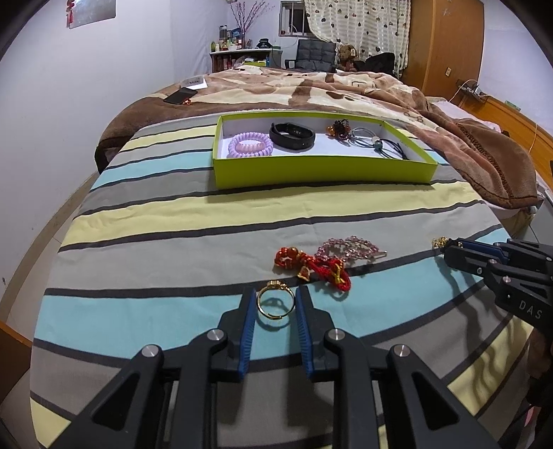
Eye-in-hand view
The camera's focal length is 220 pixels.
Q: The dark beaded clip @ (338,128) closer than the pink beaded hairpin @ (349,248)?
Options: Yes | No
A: No
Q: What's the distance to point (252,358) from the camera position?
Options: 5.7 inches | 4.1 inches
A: 4.1 inches
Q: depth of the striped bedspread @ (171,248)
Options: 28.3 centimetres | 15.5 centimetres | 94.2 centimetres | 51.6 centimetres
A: 15.5 centimetres
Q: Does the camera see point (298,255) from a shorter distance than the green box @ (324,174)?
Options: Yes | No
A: Yes
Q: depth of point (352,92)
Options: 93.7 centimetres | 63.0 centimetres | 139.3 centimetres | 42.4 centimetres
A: 93.7 centimetres
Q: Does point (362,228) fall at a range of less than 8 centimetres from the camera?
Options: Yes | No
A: No
